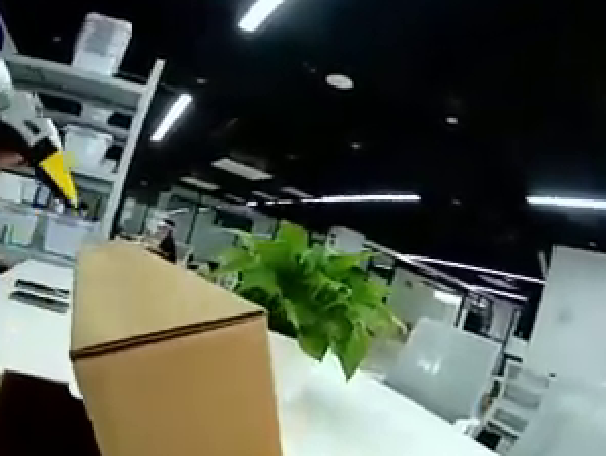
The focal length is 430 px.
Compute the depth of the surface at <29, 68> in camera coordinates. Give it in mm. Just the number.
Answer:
2099
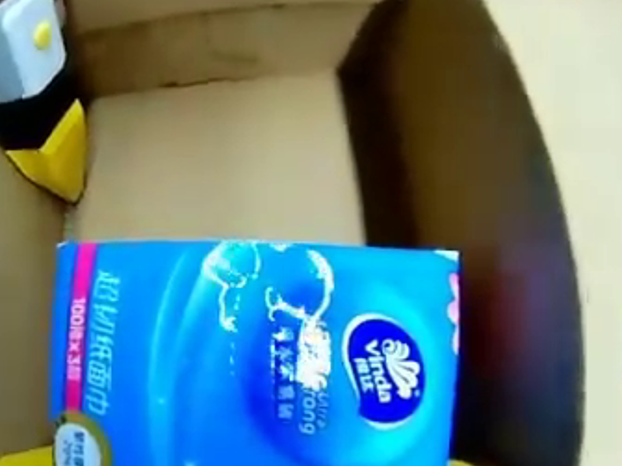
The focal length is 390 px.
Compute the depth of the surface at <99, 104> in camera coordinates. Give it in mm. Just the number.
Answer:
159
